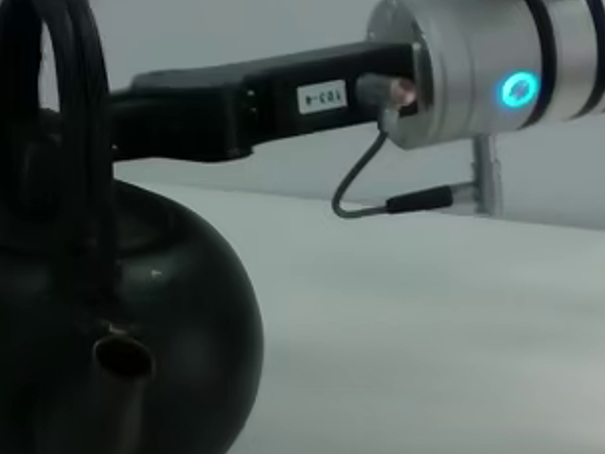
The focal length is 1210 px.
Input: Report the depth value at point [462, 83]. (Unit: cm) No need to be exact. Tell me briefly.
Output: Seen from the camera, point [462, 83] lies at a depth of 42 cm.
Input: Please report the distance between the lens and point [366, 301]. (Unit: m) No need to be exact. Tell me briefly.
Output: In camera coordinates, point [366, 301] has a depth of 0.67 m.
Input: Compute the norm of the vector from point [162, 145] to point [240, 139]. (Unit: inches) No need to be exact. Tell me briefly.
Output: The vector from point [162, 145] to point [240, 139] has a length of 1 in.
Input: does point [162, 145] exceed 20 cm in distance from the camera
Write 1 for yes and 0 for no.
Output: 1
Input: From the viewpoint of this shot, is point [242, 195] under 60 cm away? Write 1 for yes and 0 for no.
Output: 0
